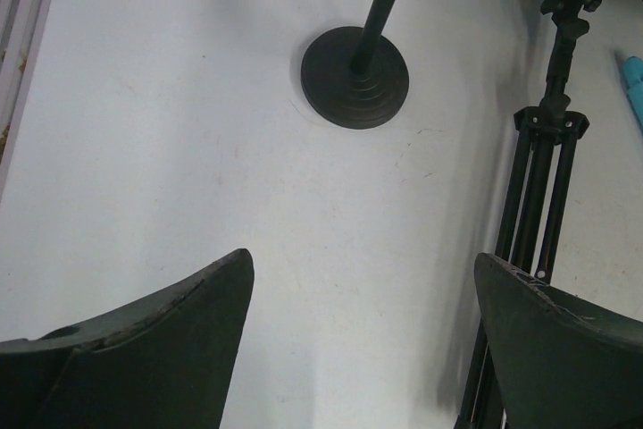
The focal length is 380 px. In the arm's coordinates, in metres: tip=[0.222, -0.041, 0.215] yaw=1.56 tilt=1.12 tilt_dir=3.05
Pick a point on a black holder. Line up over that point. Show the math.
Black holder: pixel (354, 75)
Spot straight below the gripper: (324, 287)
Error right in the image ≈ 0.025 m
Error up in the image ≈ 0.208 m
Image right, in the arm's axes = (cos(yaw), sin(yaw)) = (cos(1.56), sin(1.56)) = (0.011, 1.000)
Image up, in the arm's axes = (-sin(yaw), cos(yaw)) = (-1.000, 0.011)
Move = error right · image right + error up · image up = 0.025 · (0.011, 1.000) + 0.208 · (-1.000, 0.011) = (-0.208, 0.027) m
Goal = tip + move = (0.222, -0.041) + (-0.208, 0.027) = (0.014, -0.014) m
Length of the move = √((-0.208)² + 0.027²) = 0.210 m
Lined up already (within 0.02 m)? 0.210 ≥ 0.02, so no
